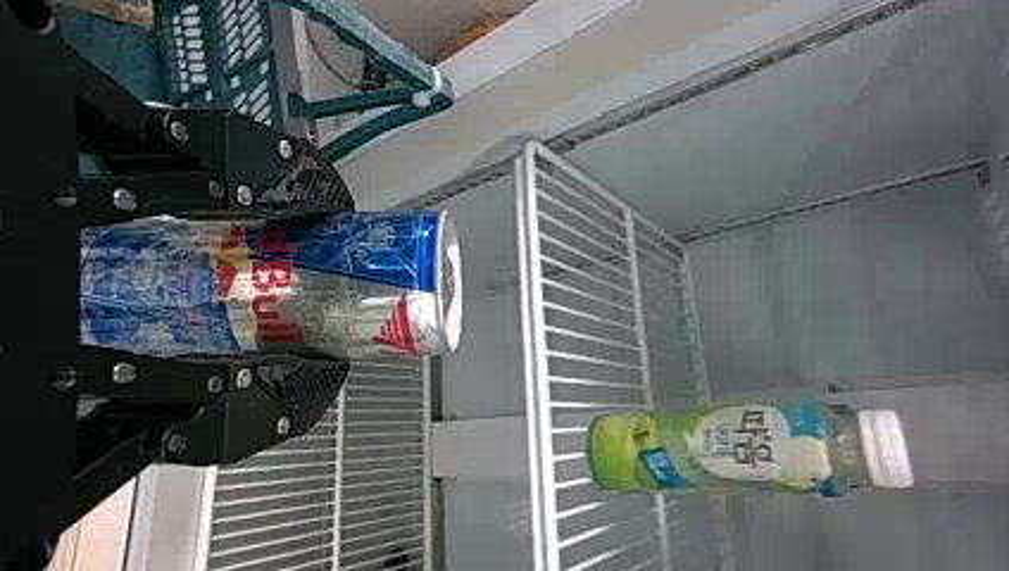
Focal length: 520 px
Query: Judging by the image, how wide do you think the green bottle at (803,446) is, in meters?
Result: 0.047 meters
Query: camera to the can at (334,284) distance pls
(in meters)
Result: 0.151 meters
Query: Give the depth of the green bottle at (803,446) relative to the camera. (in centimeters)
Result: 27.9 centimeters
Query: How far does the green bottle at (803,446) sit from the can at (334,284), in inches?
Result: 10.3 inches
